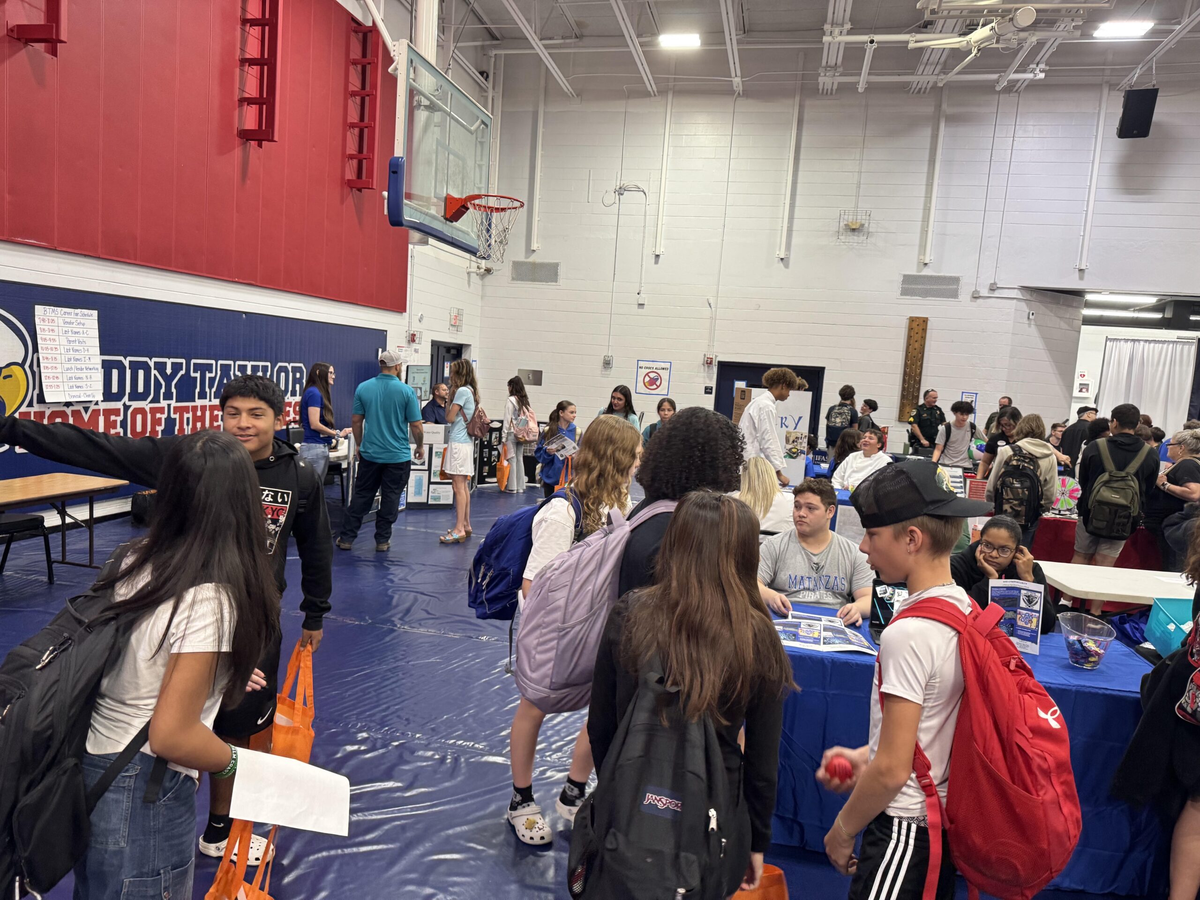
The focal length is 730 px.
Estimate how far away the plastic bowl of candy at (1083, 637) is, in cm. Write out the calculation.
Edge pixels: (1087, 614), (1087, 668)
Physical span ≈ 18.0 cm
Span in the image = 668 - 614 = 54 px
Depth = focal length * physical span / span in the image = 730 * 18.0 / 54 = 243.3 cm
